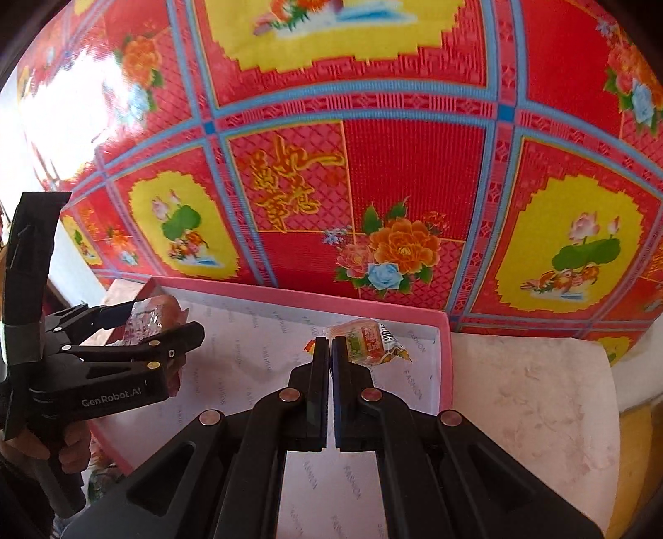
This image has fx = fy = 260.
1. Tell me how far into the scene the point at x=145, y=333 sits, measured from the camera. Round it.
14 cm.
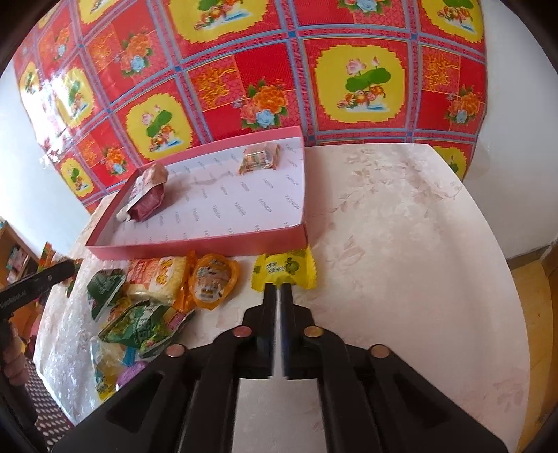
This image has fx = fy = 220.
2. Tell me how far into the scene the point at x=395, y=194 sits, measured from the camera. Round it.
18 cm.
